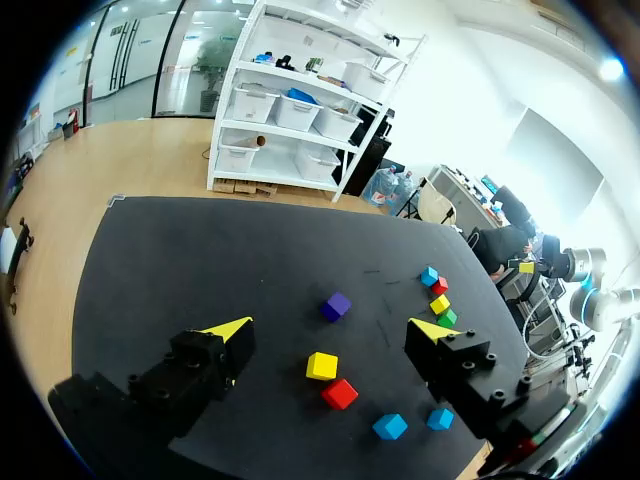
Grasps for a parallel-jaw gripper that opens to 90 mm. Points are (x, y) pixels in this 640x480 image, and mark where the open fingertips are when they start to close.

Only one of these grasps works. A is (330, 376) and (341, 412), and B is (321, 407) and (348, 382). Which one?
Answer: B

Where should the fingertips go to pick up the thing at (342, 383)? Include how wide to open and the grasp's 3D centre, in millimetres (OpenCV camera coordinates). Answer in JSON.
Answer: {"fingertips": [[319, 408], [350, 381]], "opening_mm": 60, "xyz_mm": [8, 195, 223]}

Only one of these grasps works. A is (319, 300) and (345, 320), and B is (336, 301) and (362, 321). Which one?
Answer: A

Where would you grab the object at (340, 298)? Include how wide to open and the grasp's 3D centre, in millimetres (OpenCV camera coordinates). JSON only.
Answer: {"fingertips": [[321, 298], [345, 321]], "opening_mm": 51, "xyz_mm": [6, 101, 315]}

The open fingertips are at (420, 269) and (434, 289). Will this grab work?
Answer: No

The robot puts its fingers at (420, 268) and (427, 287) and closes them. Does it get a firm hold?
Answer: Yes

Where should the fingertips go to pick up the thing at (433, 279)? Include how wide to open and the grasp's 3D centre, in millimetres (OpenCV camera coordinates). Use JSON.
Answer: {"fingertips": [[419, 275], [444, 294]], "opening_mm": 87, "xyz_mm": [250, 98, 465]}

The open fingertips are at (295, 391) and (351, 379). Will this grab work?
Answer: No

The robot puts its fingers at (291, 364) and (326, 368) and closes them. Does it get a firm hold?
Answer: No

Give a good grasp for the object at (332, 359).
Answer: [[316, 386], [321, 351]]

